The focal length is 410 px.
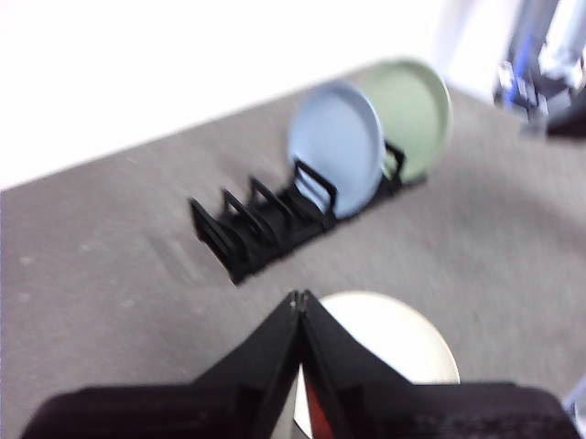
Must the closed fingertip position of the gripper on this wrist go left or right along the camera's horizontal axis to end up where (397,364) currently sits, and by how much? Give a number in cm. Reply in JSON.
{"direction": "right", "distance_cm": 11.5}

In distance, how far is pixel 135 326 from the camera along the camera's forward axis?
531 mm

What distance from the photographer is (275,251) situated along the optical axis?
23.55 inches

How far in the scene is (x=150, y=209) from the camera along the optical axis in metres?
0.691

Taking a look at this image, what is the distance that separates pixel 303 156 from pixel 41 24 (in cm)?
44.0

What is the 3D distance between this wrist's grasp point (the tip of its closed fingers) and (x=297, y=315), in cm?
2.2

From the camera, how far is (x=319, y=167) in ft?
2.262

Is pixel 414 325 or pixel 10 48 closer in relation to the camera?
pixel 414 325

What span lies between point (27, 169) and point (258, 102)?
47.6cm

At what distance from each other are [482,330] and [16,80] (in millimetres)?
766

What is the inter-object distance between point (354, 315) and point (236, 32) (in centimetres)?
60.4

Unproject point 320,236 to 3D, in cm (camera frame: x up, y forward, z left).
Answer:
(-2.6, 65.0, -3.1)

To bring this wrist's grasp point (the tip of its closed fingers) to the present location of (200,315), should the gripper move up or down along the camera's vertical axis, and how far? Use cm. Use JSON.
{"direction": "down", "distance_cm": 9.7}

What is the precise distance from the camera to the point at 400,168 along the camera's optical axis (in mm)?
692

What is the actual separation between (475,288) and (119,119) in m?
0.677

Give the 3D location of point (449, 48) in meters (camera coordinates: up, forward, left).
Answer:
(0.532, 1.290, -0.460)

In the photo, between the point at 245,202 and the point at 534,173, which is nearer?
the point at 245,202

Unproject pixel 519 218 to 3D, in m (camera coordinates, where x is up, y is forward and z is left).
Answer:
(0.003, 0.678, -0.356)

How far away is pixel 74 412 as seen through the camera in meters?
0.053

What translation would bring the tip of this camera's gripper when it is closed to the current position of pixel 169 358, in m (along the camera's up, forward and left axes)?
(-0.139, 0.367, 0.156)

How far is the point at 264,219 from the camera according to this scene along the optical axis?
0.646 metres

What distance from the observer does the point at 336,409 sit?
0.074 metres

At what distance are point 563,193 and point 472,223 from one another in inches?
7.63

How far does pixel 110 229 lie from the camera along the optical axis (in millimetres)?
657

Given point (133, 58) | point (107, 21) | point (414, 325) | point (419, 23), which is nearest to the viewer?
point (414, 325)

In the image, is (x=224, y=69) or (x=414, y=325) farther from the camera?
(x=224, y=69)

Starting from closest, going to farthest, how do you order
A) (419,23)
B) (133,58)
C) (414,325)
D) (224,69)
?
(414,325), (133,58), (224,69), (419,23)
